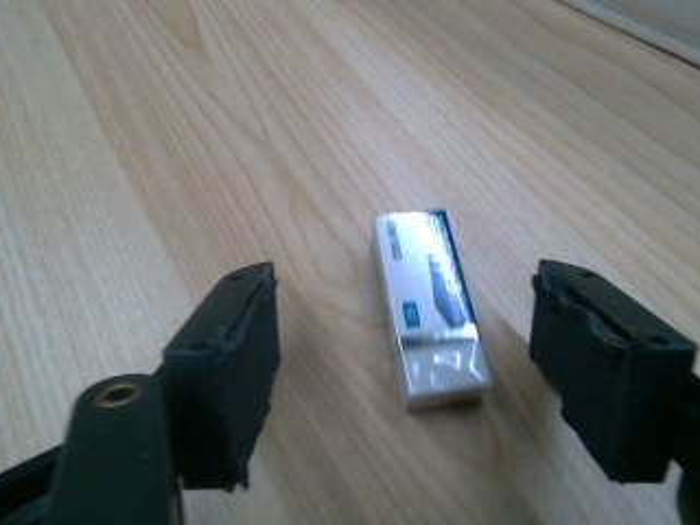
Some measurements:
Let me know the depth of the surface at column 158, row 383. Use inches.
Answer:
2.5 in
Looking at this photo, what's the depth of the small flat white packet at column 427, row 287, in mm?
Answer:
101 mm
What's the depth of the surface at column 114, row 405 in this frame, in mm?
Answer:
61 mm
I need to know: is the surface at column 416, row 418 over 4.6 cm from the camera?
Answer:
Yes
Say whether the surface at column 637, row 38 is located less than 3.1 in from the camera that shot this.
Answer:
No
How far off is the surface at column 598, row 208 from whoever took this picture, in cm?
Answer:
12.5 cm
